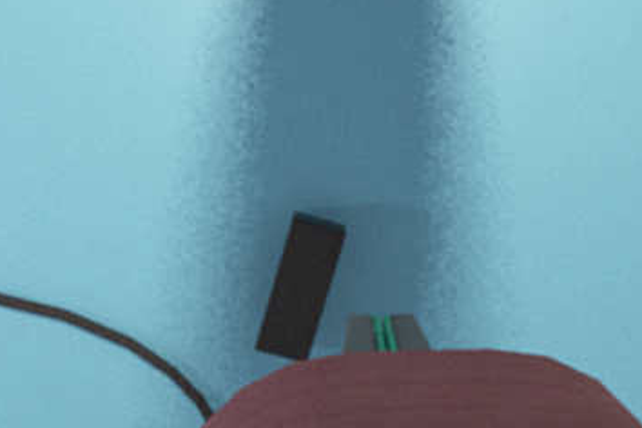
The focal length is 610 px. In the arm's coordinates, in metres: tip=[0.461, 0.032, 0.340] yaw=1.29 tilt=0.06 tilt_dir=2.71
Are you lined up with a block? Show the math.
Block: at (301, 287)
Going straight down, the gripper lands at: (345, 196)
Offset right in the picture ≈ -0.027 m
Offset up in the picture ≈ -0.048 m
Picture right, in the arm's axes = (cos(yaw), sin(yaw)) = (cos(1.29), sin(1.29)) = (0.277, 0.961)
Picture up, in the arm's axes = (-sin(yaw), cos(yaw)) = (-0.961, 0.277)
Move = offset right · picture right + offset up · picture up = -0.027 · (0.277, 0.961) + (-0.048) · (-0.961, 0.277) = (0.039, -0.039) m
Goal = tip + move = (0.461, 0.032) + (0.039, -0.039) = (0.500, -0.007) m
Length of the move = √(0.039² + (-0.039)²) = 0.055 m
Lined up (within 0.02 m)? 0.055 ≥ 0.02, so no
